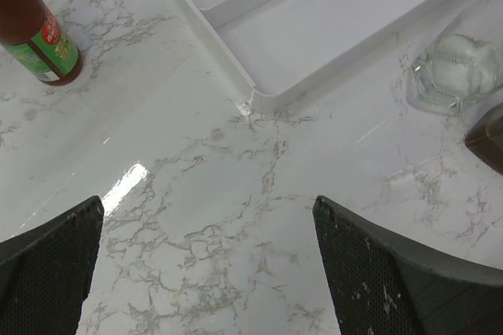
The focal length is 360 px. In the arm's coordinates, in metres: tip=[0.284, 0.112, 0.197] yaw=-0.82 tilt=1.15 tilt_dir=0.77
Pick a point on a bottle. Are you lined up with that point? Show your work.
Bottle: pixel (3, 3)
Spot straight below the gripper: (218, 237)
Offset right in the picture ≈ -0.153 m
Offset up in the picture ≈ 0.162 m
Picture right, in the arm's axes = (cos(yaw), sin(yaw)) = (cos(-0.82), sin(-0.82)) = (0.682, -0.731)
Picture up, in the arm's axes = (-sin(yaw), cos(yaw)) = (0.731, 0.682)
Move = offset right × picture right + offset up × picture up = -0.153 × (0.682, -0.731) + 0.162 × (0.731, 0.682) = (0.014, 0.222) m
Goal = tip + move = (0.284, 0.112) + (0.014, 0.222) = (0.298, 0.334) m
Distance to move = √(0.014² + 0.222²) = 0.222 m
Lined up (within 0.02 m)? 0.222 ≥ 0.02, so no
